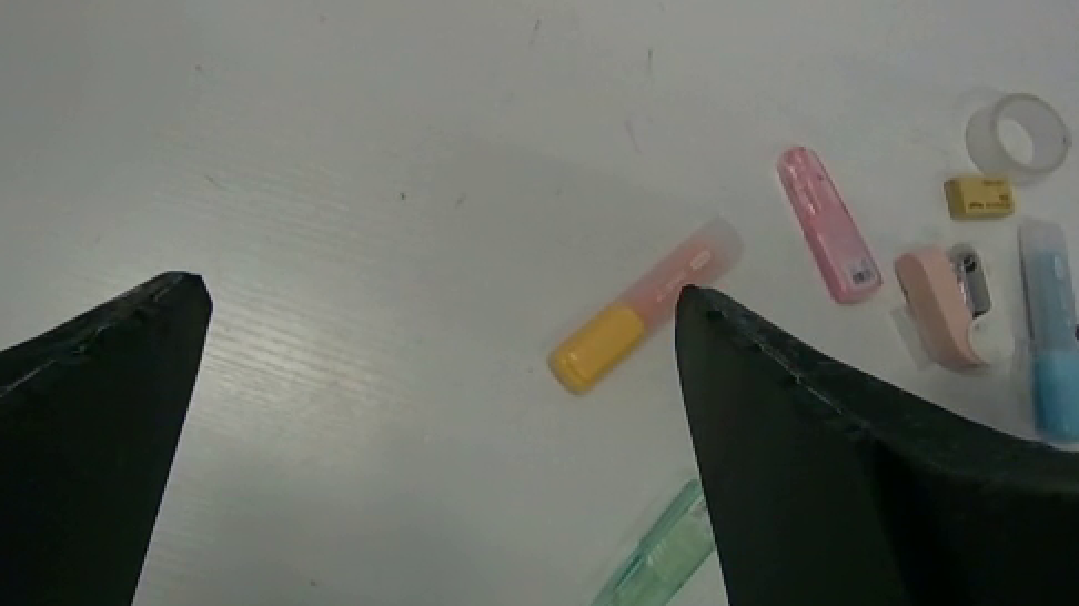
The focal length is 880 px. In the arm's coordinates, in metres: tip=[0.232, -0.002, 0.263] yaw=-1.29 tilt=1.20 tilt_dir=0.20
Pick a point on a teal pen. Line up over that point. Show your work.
Teal pen: at (680, 540)
Spot straight below the gripper: (335, 412)
Error right in the image ≈ 0.155 m
Error up in the image ≈ -0.052 m
Image right, in the arm's axes = (cos(yaw), sin(yaw)) = (cos(-1.29), sin(-1.29)) = (0.277, -0.961)
Image up, in the arm's axes = (-sin(yaw), cos(yaw)) = (0.961, 0.277)
Move = error right × image right + error up × image up = 0.155 × (0.277, -0.961) + (-0.052) × (0.961, 0.277) = (-0.007, -0.163) m
Goal = tip + move = (0.232, -0.002) + (-0.007, -0.163) = (0.225, -0.165) m
Distance to move = √((-0.007)² + (-0.163)²) = 0.163 m
Already lined up (within 0.02 m)? 0.163 ≥ 0.02, so no
